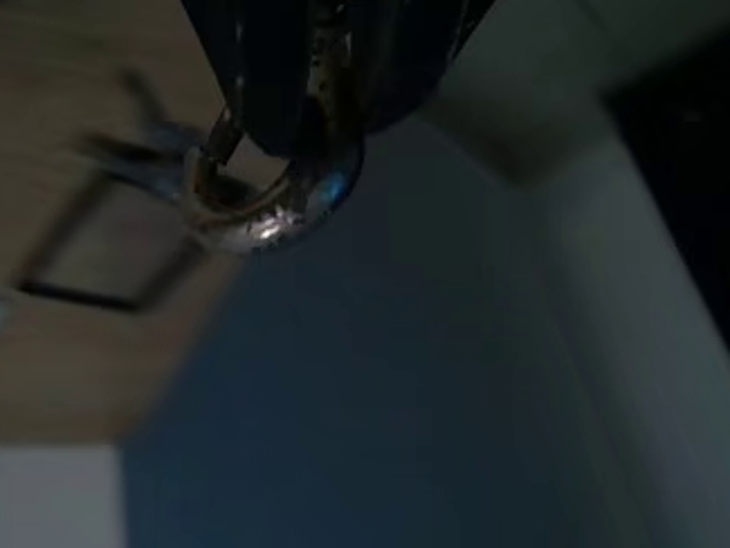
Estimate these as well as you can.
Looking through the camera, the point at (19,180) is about 316mm away.
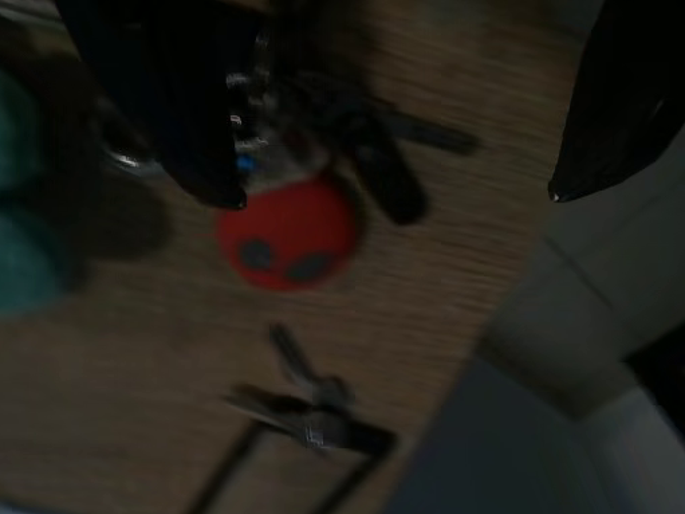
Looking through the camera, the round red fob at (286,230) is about 146mm away.
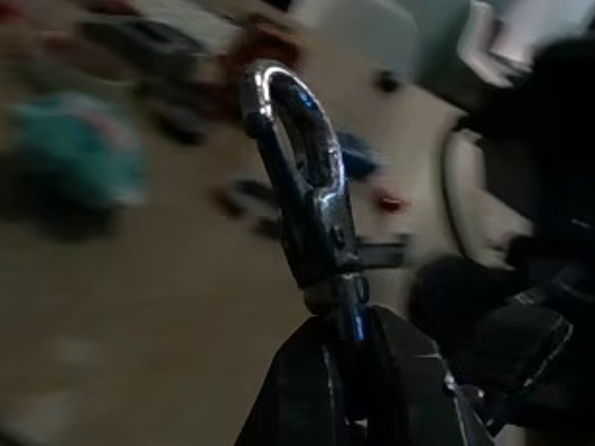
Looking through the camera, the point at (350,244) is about 104mm away.
